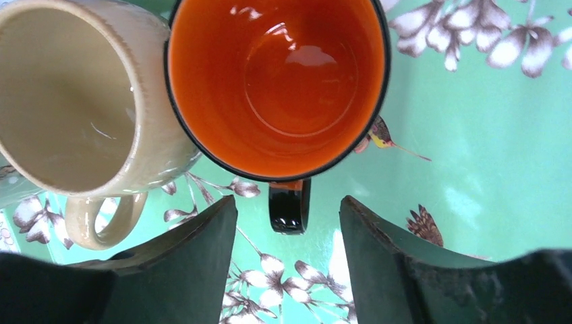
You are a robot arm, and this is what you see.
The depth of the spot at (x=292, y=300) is 0.23m.
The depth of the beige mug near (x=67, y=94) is 0.16m.
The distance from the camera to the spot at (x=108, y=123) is 0.18m.
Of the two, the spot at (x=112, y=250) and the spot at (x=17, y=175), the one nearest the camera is the spot at (x=17, y=175).
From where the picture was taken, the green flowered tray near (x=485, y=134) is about 0.18m away.
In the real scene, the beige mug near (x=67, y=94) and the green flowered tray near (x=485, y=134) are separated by 0.25m, point to point.
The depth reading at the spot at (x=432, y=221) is 0.20m.
